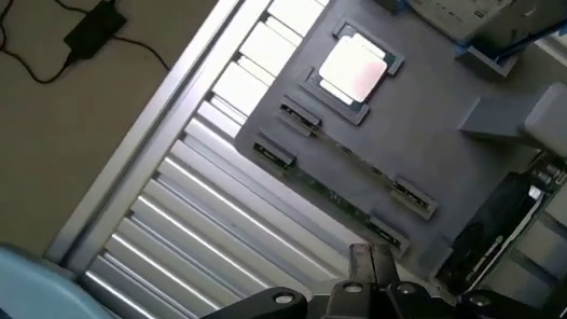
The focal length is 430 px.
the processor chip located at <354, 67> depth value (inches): 13
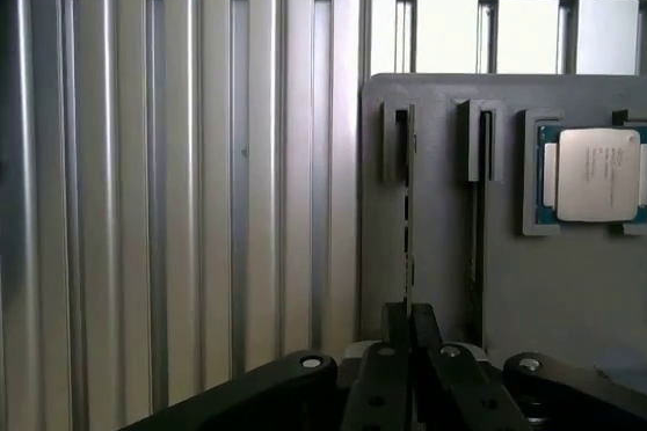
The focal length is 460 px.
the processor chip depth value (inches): 8
